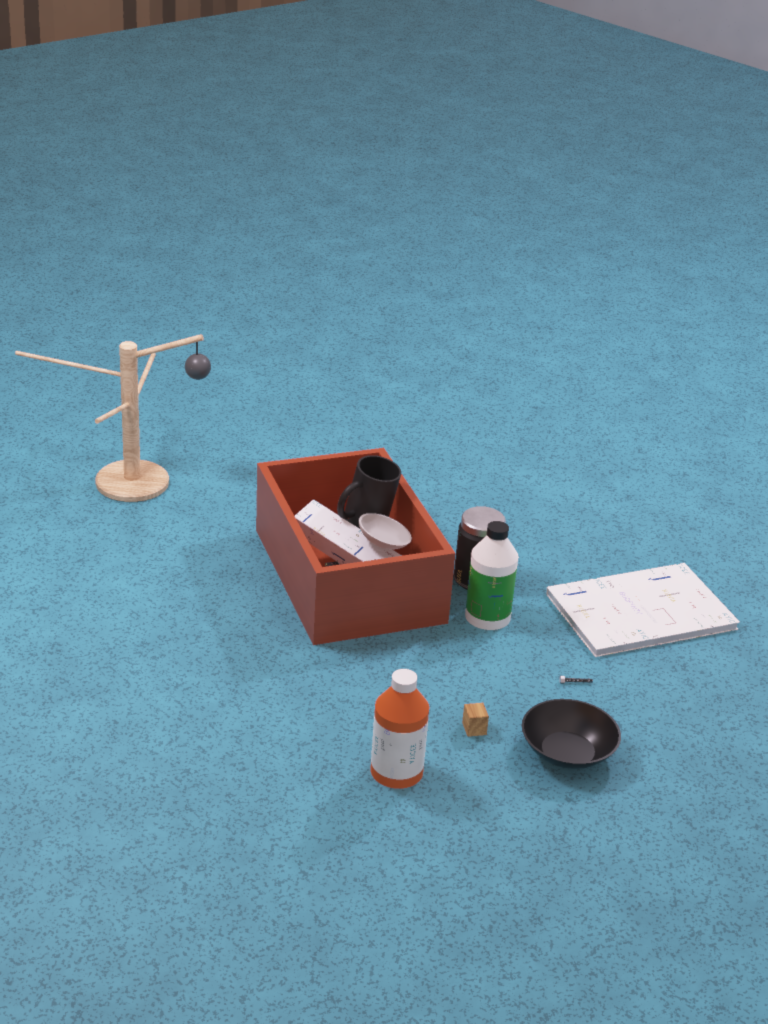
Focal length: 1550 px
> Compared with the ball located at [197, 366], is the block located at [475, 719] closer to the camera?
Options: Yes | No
Yes
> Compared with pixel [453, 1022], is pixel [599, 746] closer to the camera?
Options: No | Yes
No
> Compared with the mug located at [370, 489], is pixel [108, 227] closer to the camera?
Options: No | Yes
No
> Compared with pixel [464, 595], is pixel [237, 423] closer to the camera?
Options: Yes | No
No
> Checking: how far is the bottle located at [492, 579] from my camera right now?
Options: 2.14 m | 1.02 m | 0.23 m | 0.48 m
2.14 m
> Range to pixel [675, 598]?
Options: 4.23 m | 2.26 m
2.26 m
